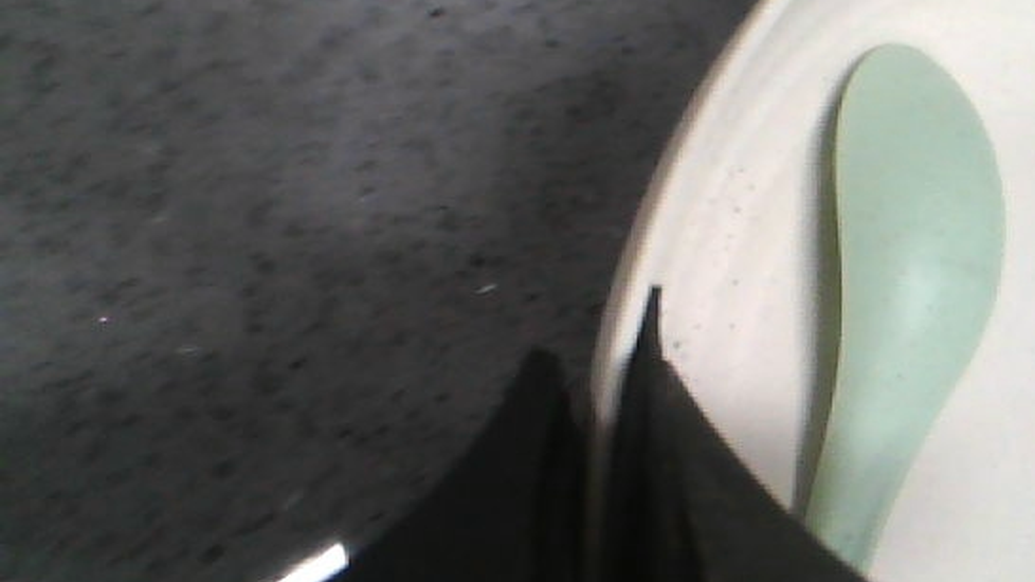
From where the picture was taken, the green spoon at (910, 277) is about 17.4 centimetres away.
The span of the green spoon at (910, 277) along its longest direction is 8.6 centimetres.
